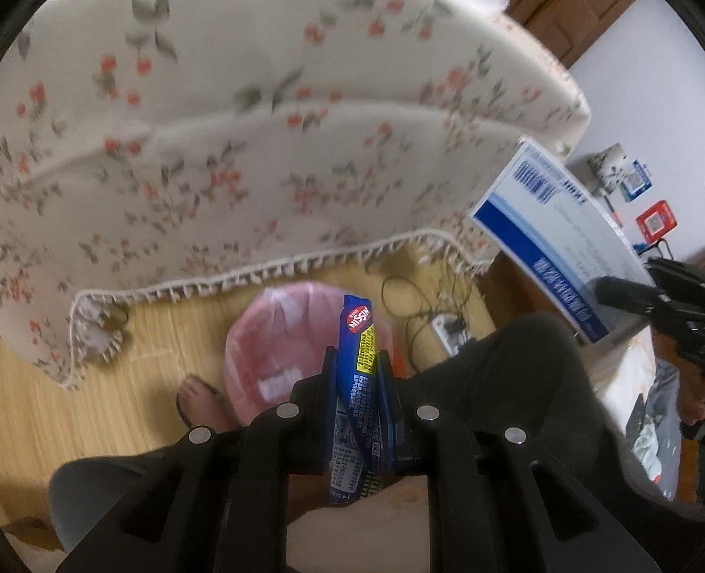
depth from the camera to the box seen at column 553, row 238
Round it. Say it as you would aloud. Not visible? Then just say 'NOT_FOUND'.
Thirteen centimetres

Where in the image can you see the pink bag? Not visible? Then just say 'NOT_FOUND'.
column 275, row 348

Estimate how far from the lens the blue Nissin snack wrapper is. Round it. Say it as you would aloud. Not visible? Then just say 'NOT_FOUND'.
Eleven centimetres

